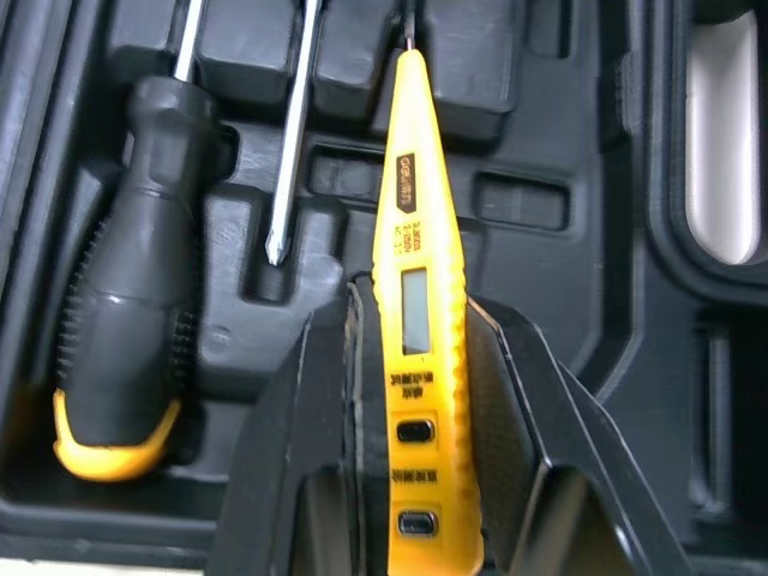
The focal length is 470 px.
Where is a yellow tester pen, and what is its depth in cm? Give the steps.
Location: (414, 325)
Edge pixels: (376, 298), (465, 293)
Size in pixels = √((465 - 376)² + (298 - 293)²) = 89 px
Real size ≈ 1.7 cm
Depth = focal length × real size / size in pixels = 470 × 1.7 / 89 = 9.0 cm
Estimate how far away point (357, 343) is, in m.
0.08
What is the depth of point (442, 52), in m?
0.10
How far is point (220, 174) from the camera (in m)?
0.11
